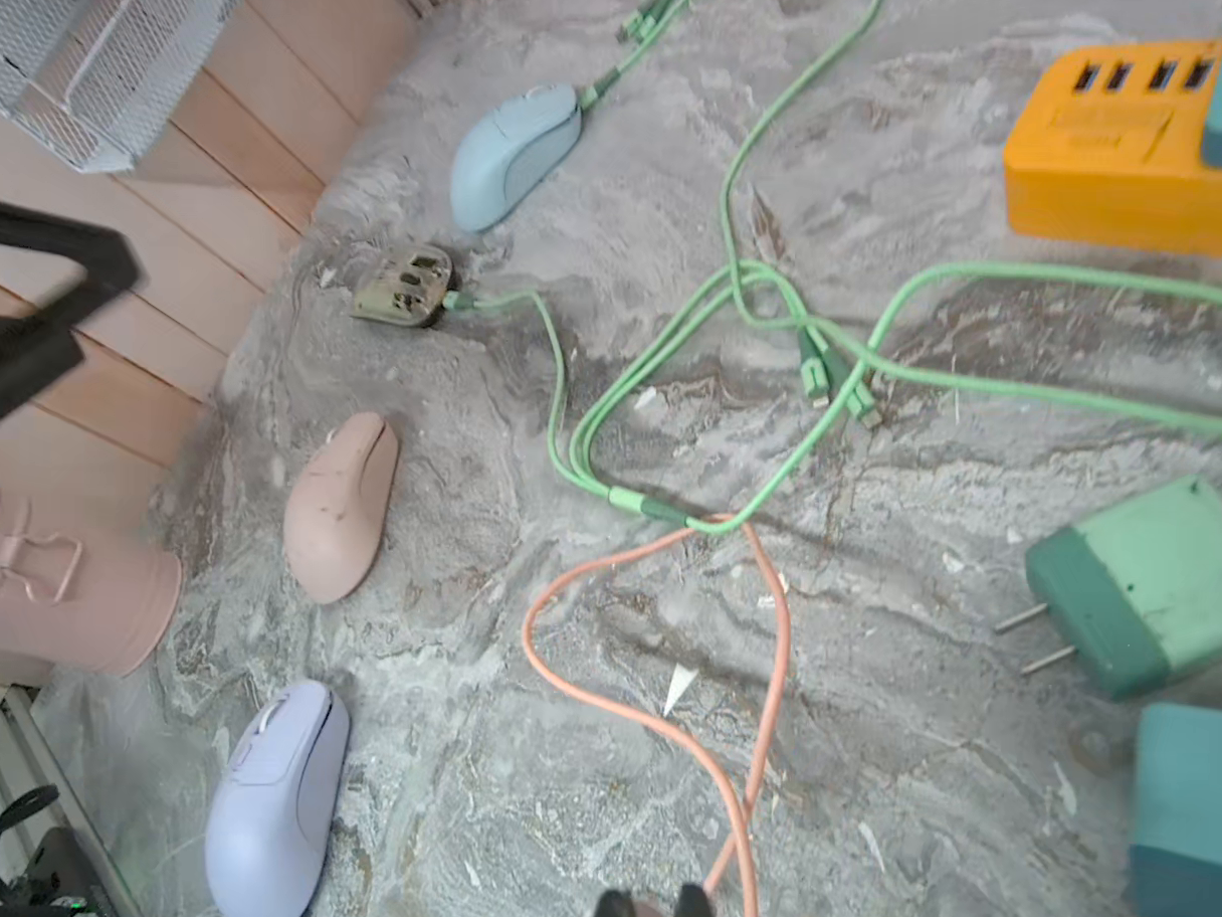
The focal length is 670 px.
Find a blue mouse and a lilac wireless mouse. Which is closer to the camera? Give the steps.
Blue mouse: pixel (524, 135), depth ≈ 42.3 cm
Lilac wireless mouse: pixel (275, 796), depth ≈ 30.5 cm
Comparison: 30.5 < 42.3
Closer: lilac wireless mouse
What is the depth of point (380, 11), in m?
0.67
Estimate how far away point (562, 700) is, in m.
0.28
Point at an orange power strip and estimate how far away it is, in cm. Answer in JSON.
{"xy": [1106, 172], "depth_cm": 21.5}
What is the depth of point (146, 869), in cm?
38.8
